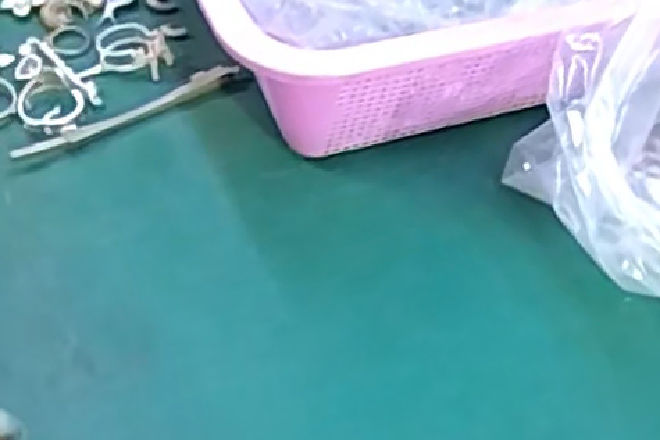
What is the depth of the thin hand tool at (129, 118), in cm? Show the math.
Opposite edges: (14, 162), (239, 68)
Real size across the view ~ 10.3 cm
Size in pixels = sqrt((239 - 14)**2 + (162 - 68)**2) = 244 px
Focal length ~ 950 px
Depth = focal length * real size / size in pixels = 950 * 10.3 / 244 = 40.1 cm
